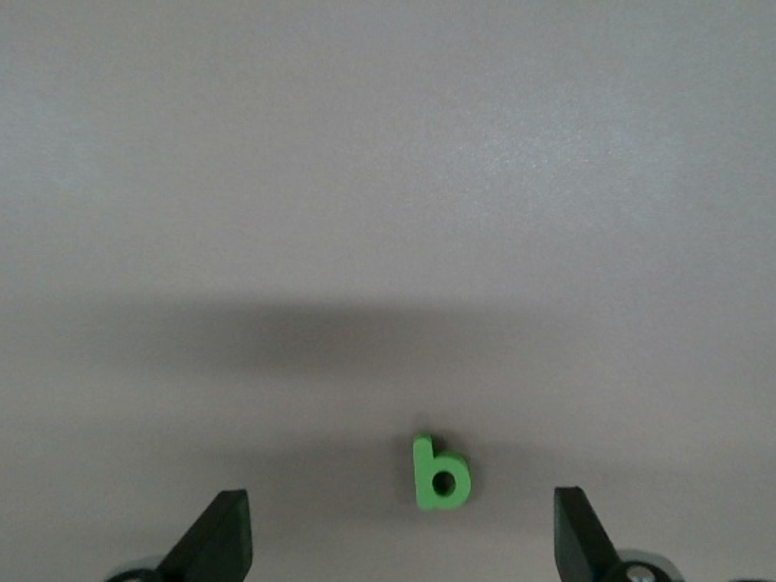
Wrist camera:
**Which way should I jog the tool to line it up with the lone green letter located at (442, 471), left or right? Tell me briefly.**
right

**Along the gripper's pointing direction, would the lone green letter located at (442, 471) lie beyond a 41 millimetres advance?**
Yes.

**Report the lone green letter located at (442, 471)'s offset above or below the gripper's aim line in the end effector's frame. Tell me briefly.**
Go 24 millimetres down.

